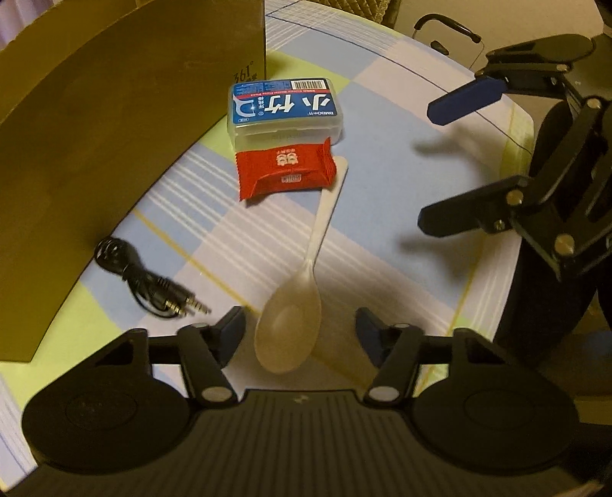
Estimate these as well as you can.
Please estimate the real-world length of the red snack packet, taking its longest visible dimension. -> Approx. 0.063 m.
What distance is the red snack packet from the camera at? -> Approx. 0.171 m.
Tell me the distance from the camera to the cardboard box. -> Approx. 0.100 m.
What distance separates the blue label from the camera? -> Approx. 0.177 m.
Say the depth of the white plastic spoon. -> Approx. 0.159 m.
